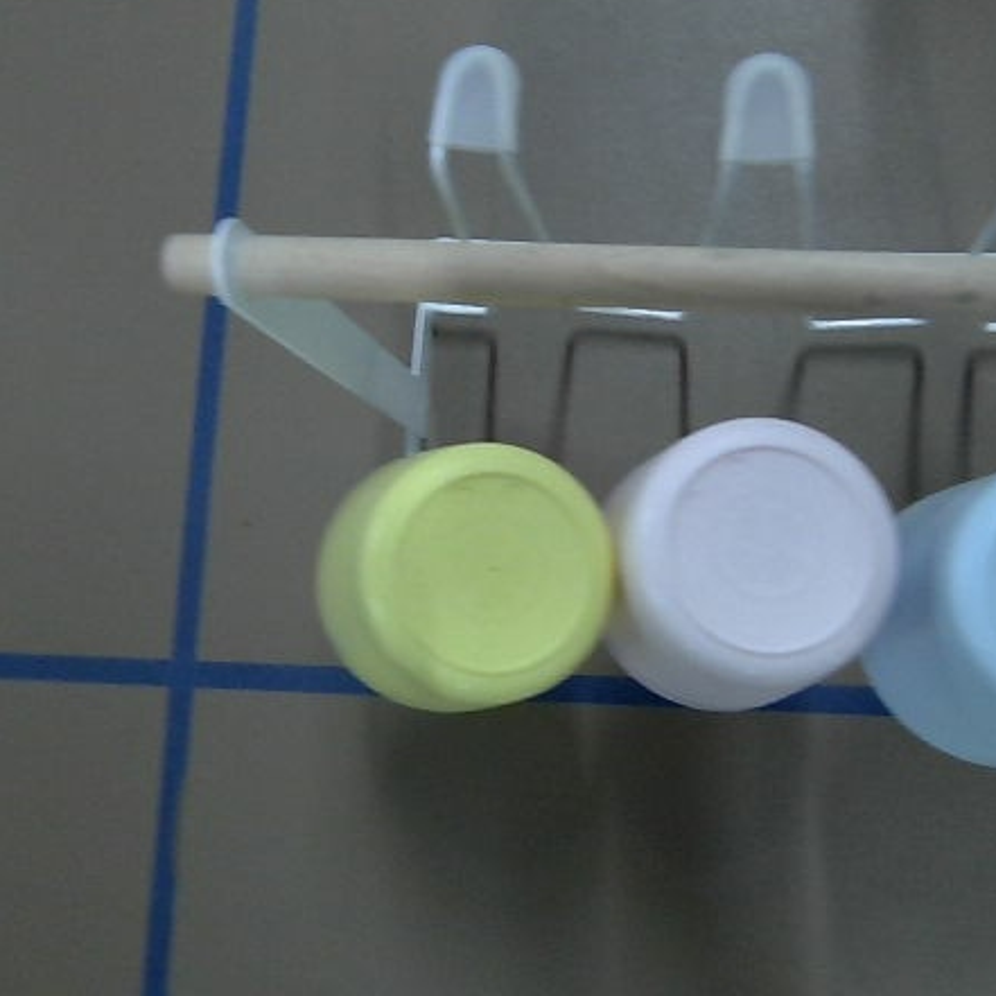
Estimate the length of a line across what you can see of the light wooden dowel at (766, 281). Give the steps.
Physical size ≈ 1.1 cm
Edges: (766, 309), (767, 252)
Size in pixels = √((767 − 766)² + (309 − 252)²) = 57 px
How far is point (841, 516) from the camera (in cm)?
21.9
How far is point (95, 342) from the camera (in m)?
0.421
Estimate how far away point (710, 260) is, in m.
0.215
